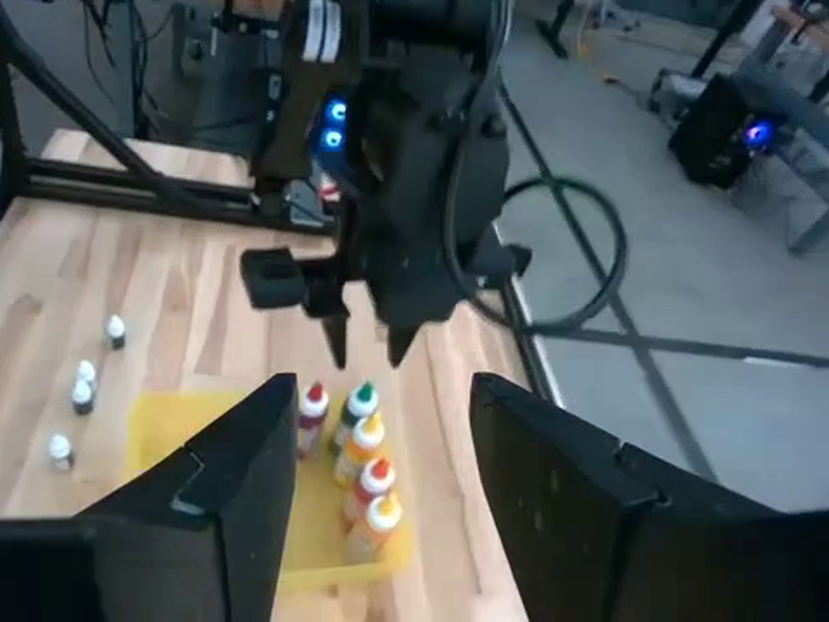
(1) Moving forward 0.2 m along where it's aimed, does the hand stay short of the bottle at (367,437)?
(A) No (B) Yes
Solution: (B)
